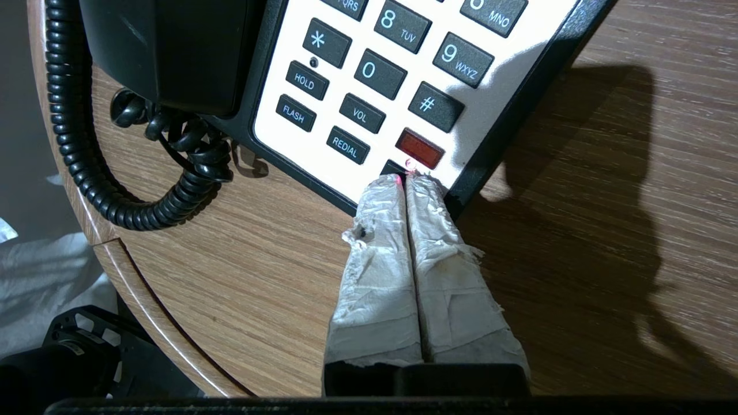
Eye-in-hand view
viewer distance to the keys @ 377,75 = 0.108 m
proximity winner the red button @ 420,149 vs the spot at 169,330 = the red button @ 420,149
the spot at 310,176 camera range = 0.129 m
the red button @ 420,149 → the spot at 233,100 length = 0.064 m
